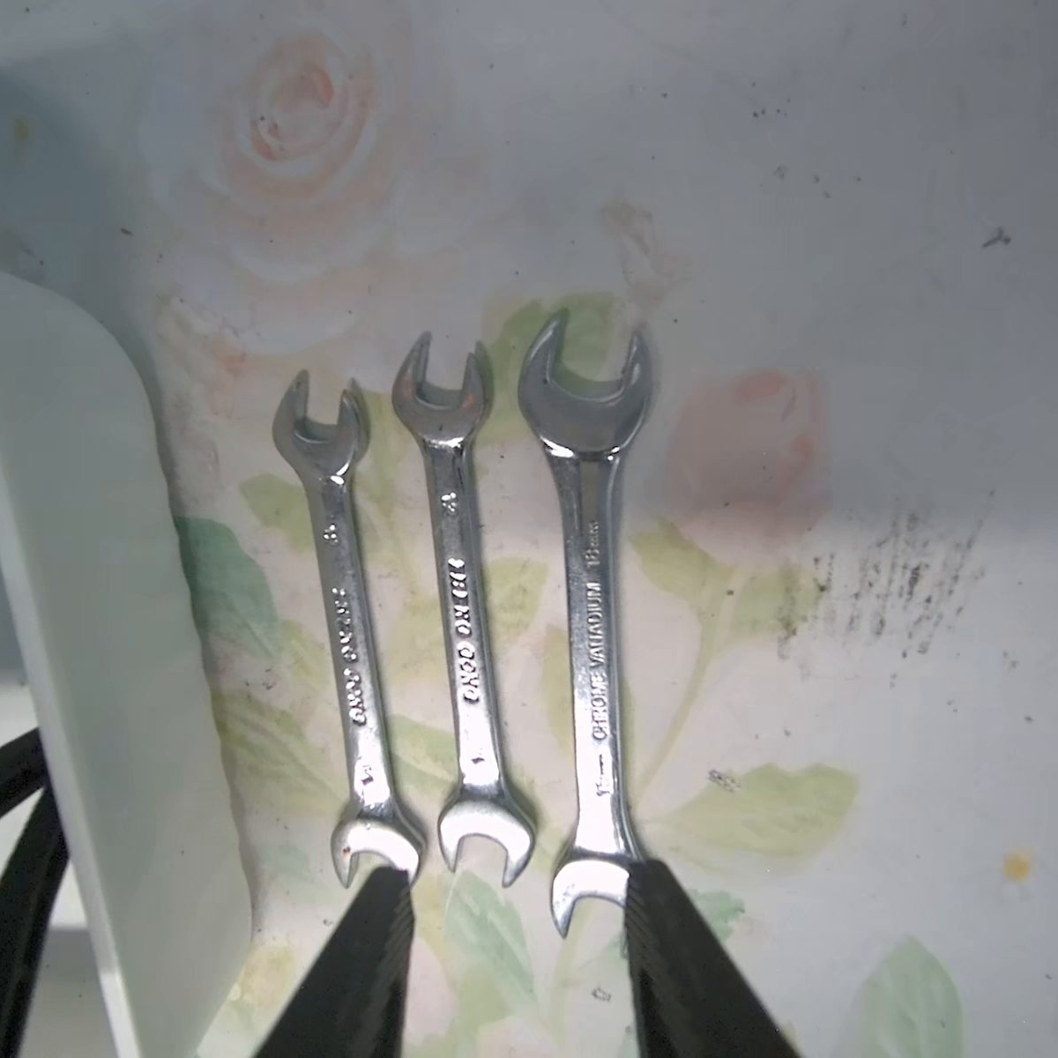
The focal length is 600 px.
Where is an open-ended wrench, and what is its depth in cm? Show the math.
Pixel: (585, 424)
Opposite edges: (584, 383), (584, 897)
Apparent size = 897 - 383 = 514 px
Real size: about 14.4 cm
Distance from the camera = focal length * real size / apparent size = 600 * 14.4 / 514 = 16.8 cm
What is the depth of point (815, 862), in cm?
17.3
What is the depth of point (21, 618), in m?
0.123
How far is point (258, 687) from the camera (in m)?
0.193
